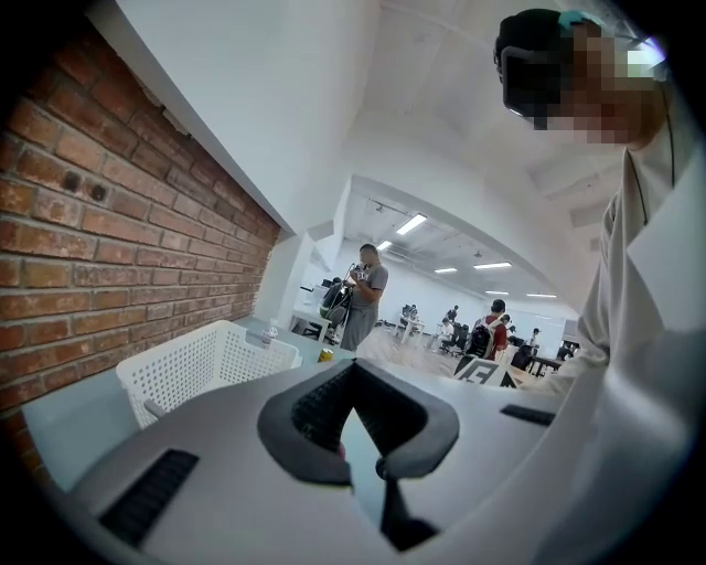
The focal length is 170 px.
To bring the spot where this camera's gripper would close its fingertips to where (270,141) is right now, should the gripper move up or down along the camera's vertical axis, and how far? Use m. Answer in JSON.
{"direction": "up", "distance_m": 0.561}

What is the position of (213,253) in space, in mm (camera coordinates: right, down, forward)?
(-605, -109, 585)

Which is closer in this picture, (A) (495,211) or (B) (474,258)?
(A) (495,211)

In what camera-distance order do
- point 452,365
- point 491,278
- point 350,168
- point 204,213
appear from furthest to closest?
point 491,278, point 452,365, point 350,168, point 204,213

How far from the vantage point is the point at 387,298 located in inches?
212.04

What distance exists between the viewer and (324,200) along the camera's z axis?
1.227 metres

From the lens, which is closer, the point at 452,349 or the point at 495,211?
the point at 495,211

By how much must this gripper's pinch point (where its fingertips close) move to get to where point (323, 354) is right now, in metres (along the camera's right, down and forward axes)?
(-0.163, 0.341, 0.693)

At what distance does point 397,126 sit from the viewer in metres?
1.408

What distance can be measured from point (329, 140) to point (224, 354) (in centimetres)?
142.2

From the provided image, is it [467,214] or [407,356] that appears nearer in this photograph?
[467,214]

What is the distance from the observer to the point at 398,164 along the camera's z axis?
4.627 feet

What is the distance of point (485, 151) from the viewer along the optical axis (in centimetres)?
151.1

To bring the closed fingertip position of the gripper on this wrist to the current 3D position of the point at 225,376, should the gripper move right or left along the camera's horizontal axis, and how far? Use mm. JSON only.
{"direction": "left", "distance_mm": 421}

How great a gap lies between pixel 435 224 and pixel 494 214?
7.483 ft

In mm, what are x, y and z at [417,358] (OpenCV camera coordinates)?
(1706, 2136, 4022)

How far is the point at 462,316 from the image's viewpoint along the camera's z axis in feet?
17.610

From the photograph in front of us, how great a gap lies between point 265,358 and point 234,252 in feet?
1.929

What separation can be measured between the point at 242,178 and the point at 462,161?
2186 millimetres

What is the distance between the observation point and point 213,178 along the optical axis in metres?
0.435

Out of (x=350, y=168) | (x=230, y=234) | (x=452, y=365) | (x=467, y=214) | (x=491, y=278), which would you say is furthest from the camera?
(x=491, y=278)

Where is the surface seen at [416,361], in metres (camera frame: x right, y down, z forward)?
(1.581, 2.099, 3.779)

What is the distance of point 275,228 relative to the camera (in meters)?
1.109

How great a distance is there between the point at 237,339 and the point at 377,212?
403.3 centimetres

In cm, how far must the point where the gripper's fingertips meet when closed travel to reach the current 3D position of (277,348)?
44.0

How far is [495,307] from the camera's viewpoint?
182.7cm

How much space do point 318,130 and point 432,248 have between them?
16.070 ft
